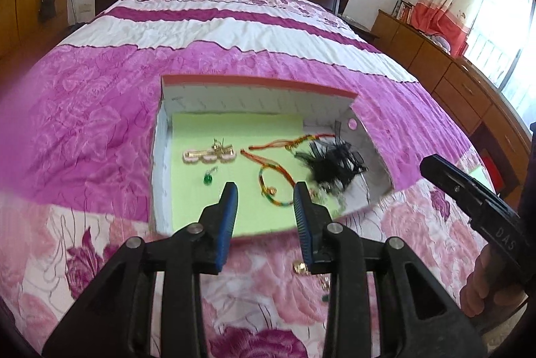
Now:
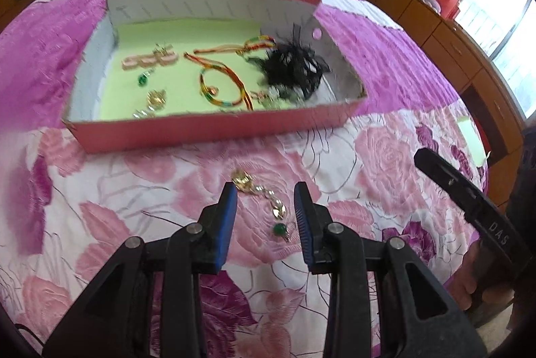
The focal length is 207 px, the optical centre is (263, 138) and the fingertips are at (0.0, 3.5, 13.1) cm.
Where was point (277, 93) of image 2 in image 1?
[325, 192]
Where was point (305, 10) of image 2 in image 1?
[343, 104]
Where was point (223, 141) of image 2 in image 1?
[285, 236]
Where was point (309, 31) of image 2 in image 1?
[345, 121]
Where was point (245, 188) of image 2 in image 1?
[303, 272]
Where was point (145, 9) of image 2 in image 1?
[200, 101]
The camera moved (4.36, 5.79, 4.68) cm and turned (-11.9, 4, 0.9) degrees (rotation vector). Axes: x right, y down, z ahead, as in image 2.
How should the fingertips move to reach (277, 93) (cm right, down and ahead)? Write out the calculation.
In image 1: (325, 192)
Lens distortion: too large to triangulate
Depth by eye ~ 20.2 cm
Right of the camera = (x - centre x) * depth / focal length = (277 - 263) * 20.2 / 207 = 1.4 cm
Down from the camera = (y - centre y) * depth / focal length = (93 - 138) * 20.2 / 207 = -4.4 cm
Offset = (right, down, depth) - fingertips = (1.4, -4.4, 20.2) - (0.0, 3.5, 13.1) = (1.4, -7.9, 7.1) cm
Between the fingers? no
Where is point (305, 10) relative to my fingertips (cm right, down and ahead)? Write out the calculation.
In image 1: (343, 104)
Lens distortion: too large to triangulate
Depth by eye ~ 24.0 cm
Right of the camera ~ 5.6 cm
Down from the camera ~ -17.4 cm
Offset = (right, down, depth) - fingertips = (5.6, -17.4, 24.0) - (0.0, 3.5, 13.1) = (5.6, -20.9, 10.9) cm
Between the fingers? no
